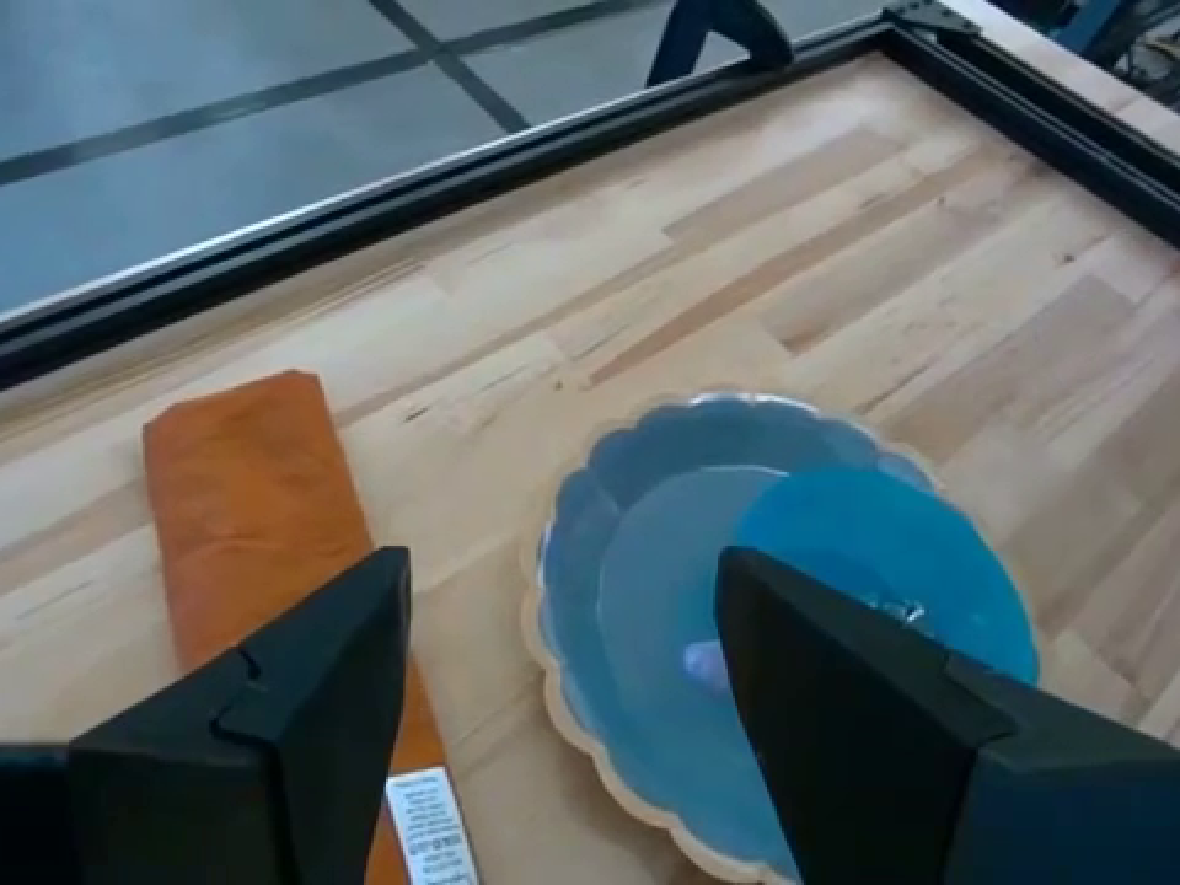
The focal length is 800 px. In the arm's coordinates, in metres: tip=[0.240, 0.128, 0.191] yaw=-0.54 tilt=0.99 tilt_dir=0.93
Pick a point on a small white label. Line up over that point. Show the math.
Small white label: at (433, 819)
Where the gripper would land: (458, 844)
Offset right in the picture: about -0.008 m
Offset up in the picture: about 0.007 m
Picture right, in the arm's axes = (cos(yaw), sin(yaw)) = (cos(-0.54), sin(-0.54)) = (0.858, -0.514)
Picture up, in the arm's axes = (-sin(yaw), cos(yaw)) = (0.514, 0.858)
Move = offset right * picture right + offset up * picture up = -0.008 * (0.858, -0.514) + 0.007 * (0.514, 0.858) = (-0.003, 0.010) m
Goal = tip + move = (0.240, 0.128) + (-0.003, 0.010) = (0.237, 0.138) m
Length of the move = sqrt((-0.003)^2 + 0.010^2) = 0.010 m
Lined up already (within 0.02 m)? 0.010 < 0.02, so yes
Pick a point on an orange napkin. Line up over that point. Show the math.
Orange napkin: at (264, 532)
Where the gripper would land: (458, 844)
Offset right in the picture: about -0.079 m
Offset up in the picture: about 0.108 m
Picture right, in the arm's axes = (cos(yaw), sin(yaw)) = (cos(-0.54), sin(-0.54)) = (0.858, -0.514)
Picture up, in the arm's axes = (-sin(yaw), cos(yaw)) = (0.514, 0.858)
Move = offset right * picture right + offset up * picture up = -0.079 * (0.858, -0.514) + 0.108 * (0.514, 0.858) = (-0.012, 0.133) m
Goal = tip + move = (0.240, 0.128) + (-0.012, 0.133) = (0.228, 0.261) m
Length of the move = sqrt((-0.012)^2 + 0.133^2) = 0.134 m
Lined up already (within 0.02 m)? 0.134 >= 0.02, so no
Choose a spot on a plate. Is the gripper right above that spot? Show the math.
Plate: at (657, 502)
Where the gripper would land: (458, 844)
Offset right in the picture: about 0.086 m
Offset up in the picture: about 0.146 m
Picture right, in the arm's axes = (cos(yaw), sin(yaw)) = (cos(-0.54), sin(-0.54)) = (0.858, -0.514)
Picture up, in the arm's axes = (-sin(yaw), cos(yaw)) = (0.514, 0.858)
Move = offset right * picture right + offset up * picture up = 0.086 * (0.858, -0.514) + 0.146 * (0.514, 0.858) = (0.149, 0.081) m
Goal = tip + move = (0.240, 0.128) + (0.149, 0.081) = (0.389, 0.209) m
Length of the move = sqrt(0.149^2 + 0.081^2) = 0.170 m
Lined up (within 0.02 m)? 0.170 >= 0.02, so no
